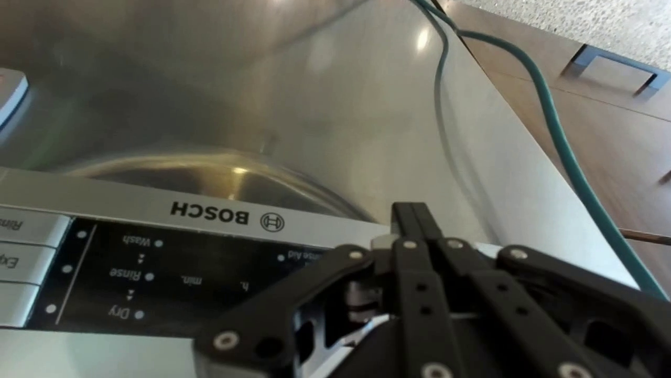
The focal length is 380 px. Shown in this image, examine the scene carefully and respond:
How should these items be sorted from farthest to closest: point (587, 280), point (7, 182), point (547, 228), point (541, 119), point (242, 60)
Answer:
point (541, 119)
point (242, 60)
point (547, 228)
point (7, 182)
point (587, 280)

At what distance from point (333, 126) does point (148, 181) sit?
5.95 inches

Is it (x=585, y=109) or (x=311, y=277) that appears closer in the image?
(x=311, y=277)

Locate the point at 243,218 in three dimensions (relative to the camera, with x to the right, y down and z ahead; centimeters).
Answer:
(-4.5, 1.4, 18.2)

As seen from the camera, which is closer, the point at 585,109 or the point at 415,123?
the point at 415,123

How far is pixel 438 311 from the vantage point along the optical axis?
0.088 metres

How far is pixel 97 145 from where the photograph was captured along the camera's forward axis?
0.693 ft

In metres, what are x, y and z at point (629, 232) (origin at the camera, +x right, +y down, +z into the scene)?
(0.259, 0.038, 0.342)

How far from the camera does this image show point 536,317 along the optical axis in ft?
0.281

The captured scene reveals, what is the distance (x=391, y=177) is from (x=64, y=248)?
196 mm

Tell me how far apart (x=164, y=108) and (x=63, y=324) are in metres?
0.155

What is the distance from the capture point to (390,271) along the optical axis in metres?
0.119

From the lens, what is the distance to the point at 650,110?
634 millimetres

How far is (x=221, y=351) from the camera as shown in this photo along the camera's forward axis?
0.082 m

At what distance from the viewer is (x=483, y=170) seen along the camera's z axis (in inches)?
12.76

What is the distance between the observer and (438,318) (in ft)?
0.280

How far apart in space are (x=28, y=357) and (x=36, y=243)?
4.2 centimetres

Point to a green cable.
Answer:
[551,121]

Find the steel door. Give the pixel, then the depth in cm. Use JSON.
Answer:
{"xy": [315, 105], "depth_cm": 31.7}

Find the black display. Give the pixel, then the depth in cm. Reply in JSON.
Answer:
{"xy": [209, 300], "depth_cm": 15.5}
